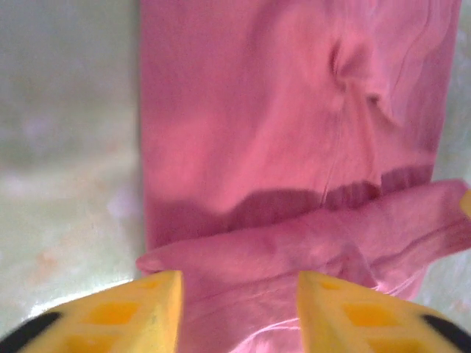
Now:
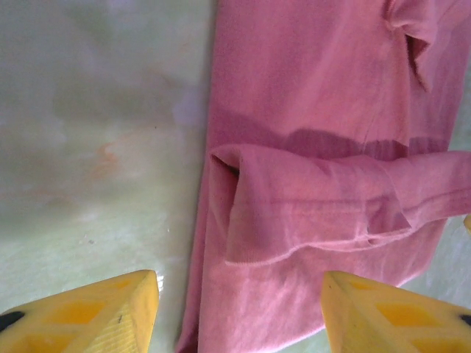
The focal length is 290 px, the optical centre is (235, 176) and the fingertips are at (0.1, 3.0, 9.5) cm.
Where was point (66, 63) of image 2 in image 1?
out of view
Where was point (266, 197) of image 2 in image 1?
[200, 294]
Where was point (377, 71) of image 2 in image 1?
[331, 125]
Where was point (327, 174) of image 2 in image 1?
[270, 250]
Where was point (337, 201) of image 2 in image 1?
[286, 275]
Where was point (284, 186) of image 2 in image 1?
[219, 276]
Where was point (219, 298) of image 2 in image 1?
out of view
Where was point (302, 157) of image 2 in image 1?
[240, 239]
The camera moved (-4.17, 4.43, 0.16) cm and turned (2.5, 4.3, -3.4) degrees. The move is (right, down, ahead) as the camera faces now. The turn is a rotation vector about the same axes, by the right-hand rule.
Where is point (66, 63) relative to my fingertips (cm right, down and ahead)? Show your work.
Same point in image 1: out of view, so can't triangulate
Depth ~ 9.9 cm
Right of the camera = (x - centre x) * depth / focal length = (66 - 235) * 9.9 / 290 = -5.8 cm
Down from the camera = (y - centre y) * depth / focal length = (63 - 176) * 9.9 / 290 = -3.9 cm
Offset = (right, down, depth) - fingertips = (-5.8, -3.9, 9.9) - (0.1, 3.0, 9.5) = (-5.9, -6.9, 0.4) cm
Between the fingers? no
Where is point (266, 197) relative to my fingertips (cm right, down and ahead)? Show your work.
Same point in image 1: (200, 294)
Lens distortion: small
Without the rotation = (200, 294) rotated by (-2.5, -4.3, 3.4) degrees = (169, 308)
Parallax in y = 308 - 197 = 111 px
Pixels from centre = 308 - 176 = 132 px
Depth = (focal length * move down - pixels from centre * move ahead) / parallax = (290 * 4.43 - 132 * 0.16) / 111 = (1284.7 - 21.12) / 111 = 1263.58 / 111 = 11.4 cm
Right of the camera = (x - centre x) * depth / focal length = (266 - 235) * 11.4 / 290 = 1.2 cm
Down from the camera = (y - centre y) * depth / focal length = (197 - 176) * 11.4 / 290 = 0.8 cm
Offset = (right, down, depth) - fingertips = (1.2, 0.8, 11.4) - (0.1, 3.0, 9.5) = (1.1, -2.2, 1.9) cm
Between the fingers? no
